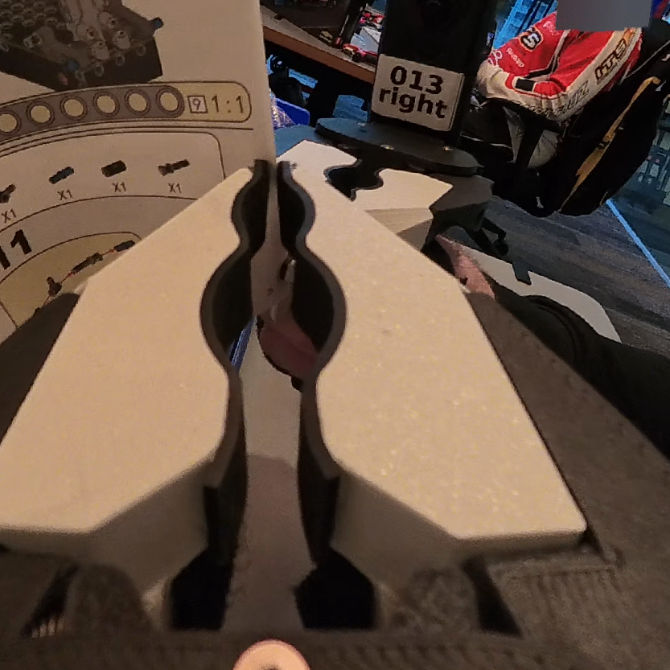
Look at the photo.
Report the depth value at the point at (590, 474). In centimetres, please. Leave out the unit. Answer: 7.5
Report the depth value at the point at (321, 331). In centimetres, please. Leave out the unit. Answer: 10.3
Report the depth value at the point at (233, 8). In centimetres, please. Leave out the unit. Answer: 12.3
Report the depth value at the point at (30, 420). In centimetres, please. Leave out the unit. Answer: 7.5
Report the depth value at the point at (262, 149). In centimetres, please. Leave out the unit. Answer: 14.0
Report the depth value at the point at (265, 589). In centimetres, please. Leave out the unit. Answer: 36.0
